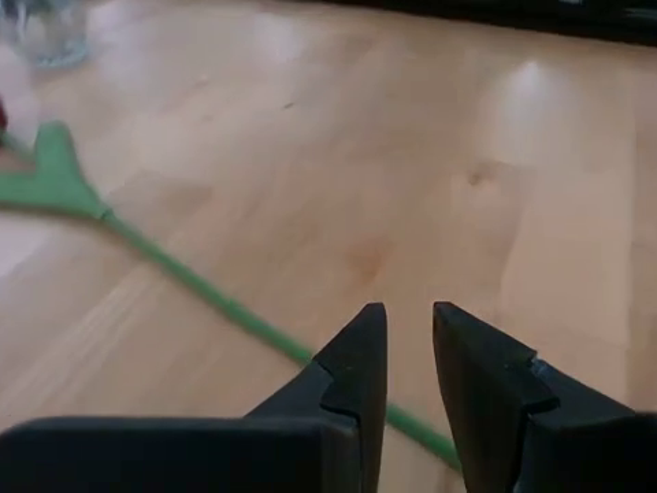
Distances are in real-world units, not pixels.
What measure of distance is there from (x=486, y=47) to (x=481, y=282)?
0.248 meters

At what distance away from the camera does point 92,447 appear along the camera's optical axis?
0.036 meters

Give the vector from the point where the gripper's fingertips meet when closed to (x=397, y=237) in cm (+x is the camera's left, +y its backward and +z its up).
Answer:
(-1.1, -8.3, 2.4)

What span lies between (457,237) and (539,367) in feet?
0.413

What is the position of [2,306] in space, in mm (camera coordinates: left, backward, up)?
(125, -179, -23)

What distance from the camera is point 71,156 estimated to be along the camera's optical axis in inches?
9.59

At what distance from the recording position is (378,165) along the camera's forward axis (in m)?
0.232

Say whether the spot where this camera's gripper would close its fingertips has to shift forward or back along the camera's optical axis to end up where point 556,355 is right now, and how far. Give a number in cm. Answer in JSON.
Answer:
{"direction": "forward", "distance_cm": 3.6}

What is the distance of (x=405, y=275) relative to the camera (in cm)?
17.5

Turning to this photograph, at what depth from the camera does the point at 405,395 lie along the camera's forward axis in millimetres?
139

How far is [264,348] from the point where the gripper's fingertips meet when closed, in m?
0.065

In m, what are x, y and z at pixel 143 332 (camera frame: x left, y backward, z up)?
(0.067, -0.166, -0.031)

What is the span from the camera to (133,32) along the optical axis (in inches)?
15.66

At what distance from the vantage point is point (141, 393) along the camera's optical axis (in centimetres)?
14.8

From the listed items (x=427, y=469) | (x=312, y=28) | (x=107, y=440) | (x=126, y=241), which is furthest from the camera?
(x=312, y=28)

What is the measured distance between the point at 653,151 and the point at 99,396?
0.281 meters

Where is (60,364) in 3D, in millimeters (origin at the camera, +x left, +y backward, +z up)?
(91, -158, -41)

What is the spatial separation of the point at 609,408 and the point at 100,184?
0.242 m

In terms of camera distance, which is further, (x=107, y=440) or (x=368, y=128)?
(x=368, y=128)

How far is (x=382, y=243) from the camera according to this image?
18.9 centimetres

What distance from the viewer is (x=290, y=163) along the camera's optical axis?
23.8 cm

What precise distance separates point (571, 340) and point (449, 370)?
8.7 centimetres

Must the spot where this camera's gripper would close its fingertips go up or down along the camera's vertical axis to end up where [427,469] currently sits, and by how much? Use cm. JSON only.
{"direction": "down", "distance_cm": 4.3}

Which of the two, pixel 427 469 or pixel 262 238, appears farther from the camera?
pixel 262 238

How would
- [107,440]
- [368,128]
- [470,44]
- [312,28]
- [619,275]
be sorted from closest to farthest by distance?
[107,440] → [619,275] → [368,128] → [470,44] → [312,28]

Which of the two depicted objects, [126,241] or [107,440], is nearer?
[107,440]
